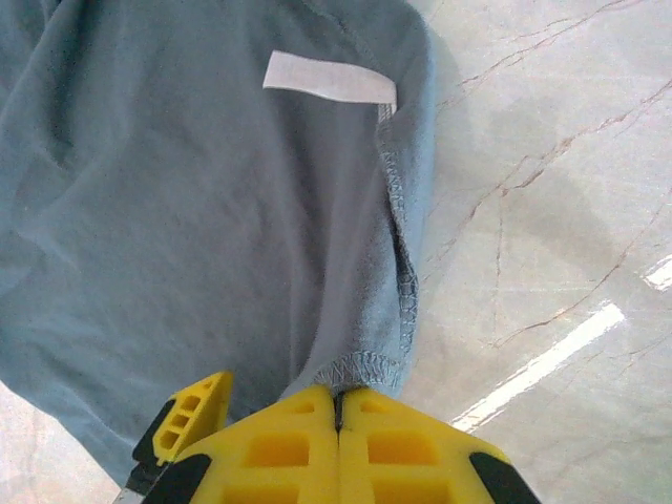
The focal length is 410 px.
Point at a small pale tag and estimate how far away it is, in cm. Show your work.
Location: (328, 79)
Edge pixels: (329, 99), (336, 63)
Size in pixels = √((336 − 329)² + (99 − 63)²) = 37 px
Actual size ≈ 1.8 cm
Depth = focal length × actual size ÷ size in pixels = 410 × 1.8 ÷ 37 = 19.9 cm
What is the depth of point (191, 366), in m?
0.317
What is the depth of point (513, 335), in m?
0.215
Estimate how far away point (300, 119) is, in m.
0.228
